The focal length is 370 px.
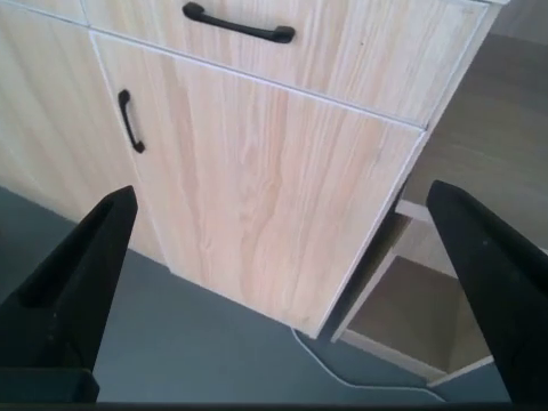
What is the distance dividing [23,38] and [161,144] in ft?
0.832

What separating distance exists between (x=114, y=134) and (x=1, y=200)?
93.3cm

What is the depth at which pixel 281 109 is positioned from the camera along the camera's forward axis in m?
0.447

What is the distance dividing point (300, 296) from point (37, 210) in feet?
3.256

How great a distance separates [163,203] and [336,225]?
36.0 centimetres

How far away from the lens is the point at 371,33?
0.346 metres

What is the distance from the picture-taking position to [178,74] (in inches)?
18.30

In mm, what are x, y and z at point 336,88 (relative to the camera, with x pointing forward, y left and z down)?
(401, -64, -123)

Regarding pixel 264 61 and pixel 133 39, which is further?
pixel 133 39

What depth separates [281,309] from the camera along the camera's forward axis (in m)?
0.910

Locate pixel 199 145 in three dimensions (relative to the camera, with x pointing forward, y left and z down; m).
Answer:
(0.557, 0.113, -0.090)

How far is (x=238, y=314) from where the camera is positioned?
108.1 cm

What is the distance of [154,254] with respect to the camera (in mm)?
1005

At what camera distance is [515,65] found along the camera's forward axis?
2.258 ft

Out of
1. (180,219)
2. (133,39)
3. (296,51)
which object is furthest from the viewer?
(180,219)

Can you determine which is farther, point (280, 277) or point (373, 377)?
point (373, 377)

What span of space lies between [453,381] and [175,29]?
106.2 cm

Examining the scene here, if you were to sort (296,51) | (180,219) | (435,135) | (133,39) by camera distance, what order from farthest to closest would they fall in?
1. (180,219)
2. (435,135)
3. (133,39)
4. (296,51)

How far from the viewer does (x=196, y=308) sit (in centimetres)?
107.9

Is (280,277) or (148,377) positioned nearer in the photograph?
(280,277)

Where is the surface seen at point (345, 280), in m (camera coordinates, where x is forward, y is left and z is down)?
(0.690, -0.127, 0.136)

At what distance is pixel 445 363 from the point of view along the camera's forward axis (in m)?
0.926

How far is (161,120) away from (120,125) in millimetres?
97
